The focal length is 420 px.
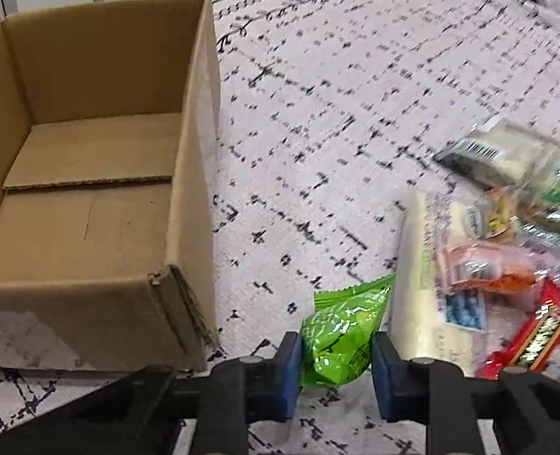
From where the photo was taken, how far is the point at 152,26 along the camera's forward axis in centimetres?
24.0

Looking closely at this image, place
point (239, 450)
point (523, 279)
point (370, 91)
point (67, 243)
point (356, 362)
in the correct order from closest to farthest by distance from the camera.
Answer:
point (239, 450)
point (356, 362)
point (523, 279)
point (67, 243)
point (370, 91)

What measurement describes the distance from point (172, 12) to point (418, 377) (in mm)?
243

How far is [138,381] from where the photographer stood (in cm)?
8.9

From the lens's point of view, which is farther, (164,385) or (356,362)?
(356,362)

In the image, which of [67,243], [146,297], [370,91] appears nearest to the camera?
[146,297]

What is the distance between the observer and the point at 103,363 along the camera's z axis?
0.540 ft

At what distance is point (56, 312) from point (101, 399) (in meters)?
0.05

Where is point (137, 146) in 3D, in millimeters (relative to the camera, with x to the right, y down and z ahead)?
(-98, -55, 272)

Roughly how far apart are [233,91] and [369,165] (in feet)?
0.40

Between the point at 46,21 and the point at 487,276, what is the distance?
1.001 feet

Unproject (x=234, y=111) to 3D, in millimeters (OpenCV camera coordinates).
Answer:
(-35, -85, 303)

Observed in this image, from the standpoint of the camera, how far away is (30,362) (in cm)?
16.1

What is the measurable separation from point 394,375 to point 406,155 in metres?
0.21

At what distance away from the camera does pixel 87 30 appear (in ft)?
0.77

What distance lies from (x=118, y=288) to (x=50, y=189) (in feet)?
0.59

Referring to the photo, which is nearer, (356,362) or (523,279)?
(356,362)

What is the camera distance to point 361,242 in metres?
0.24

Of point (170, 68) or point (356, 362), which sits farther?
point (170, 68)

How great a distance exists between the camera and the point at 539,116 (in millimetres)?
316

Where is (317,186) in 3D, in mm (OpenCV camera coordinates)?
(23, -25, 259)

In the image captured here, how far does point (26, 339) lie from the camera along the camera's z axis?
0.14m

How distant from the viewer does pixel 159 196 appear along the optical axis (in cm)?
25.1
